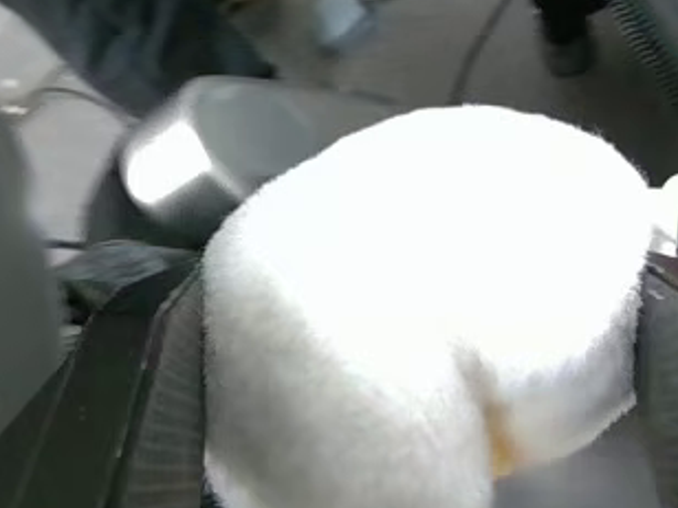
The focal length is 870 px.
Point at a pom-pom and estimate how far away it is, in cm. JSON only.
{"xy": [410, 324], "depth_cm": 8.9}
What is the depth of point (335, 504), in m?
0.088
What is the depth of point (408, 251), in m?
0.092
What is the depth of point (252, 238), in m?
0.096
